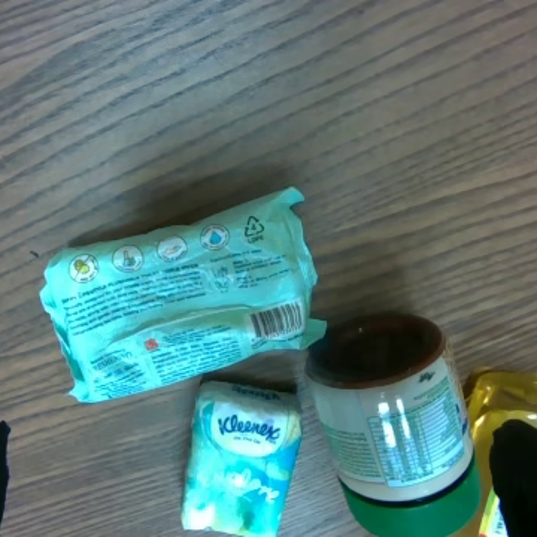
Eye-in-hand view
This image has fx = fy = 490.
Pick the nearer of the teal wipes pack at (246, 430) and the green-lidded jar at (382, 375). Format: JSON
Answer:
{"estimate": "green-lidded jar"}
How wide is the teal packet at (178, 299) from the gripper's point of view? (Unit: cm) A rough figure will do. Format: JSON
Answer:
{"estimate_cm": 7}
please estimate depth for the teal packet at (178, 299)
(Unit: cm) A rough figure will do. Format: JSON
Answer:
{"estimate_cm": 22}
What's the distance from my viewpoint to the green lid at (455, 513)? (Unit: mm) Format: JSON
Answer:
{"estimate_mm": 211}
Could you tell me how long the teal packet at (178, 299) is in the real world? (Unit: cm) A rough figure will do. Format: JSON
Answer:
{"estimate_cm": 12}
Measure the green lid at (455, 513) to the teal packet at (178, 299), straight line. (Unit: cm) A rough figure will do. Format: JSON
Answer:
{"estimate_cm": 15}
